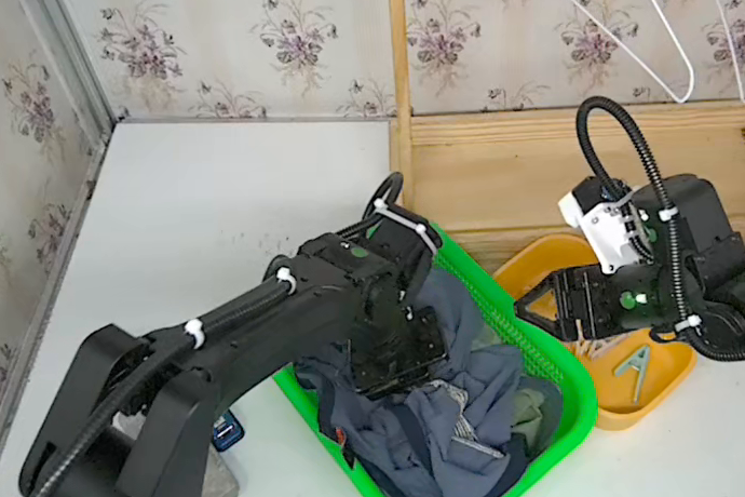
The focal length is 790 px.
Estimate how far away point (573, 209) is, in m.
0.747
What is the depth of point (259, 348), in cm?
53.4
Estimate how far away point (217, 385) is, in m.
0.490
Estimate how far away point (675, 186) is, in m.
0.643
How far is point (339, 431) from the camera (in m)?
0.780
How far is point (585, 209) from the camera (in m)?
0.739
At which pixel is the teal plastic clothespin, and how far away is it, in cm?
(637, 361), 95.4 cm
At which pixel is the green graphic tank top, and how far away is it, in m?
(539, 401), 0.880 m
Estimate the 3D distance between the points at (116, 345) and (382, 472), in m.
0.381
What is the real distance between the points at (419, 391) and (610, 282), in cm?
24.0
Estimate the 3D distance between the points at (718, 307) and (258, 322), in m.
0.337
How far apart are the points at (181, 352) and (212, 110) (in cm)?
81.6
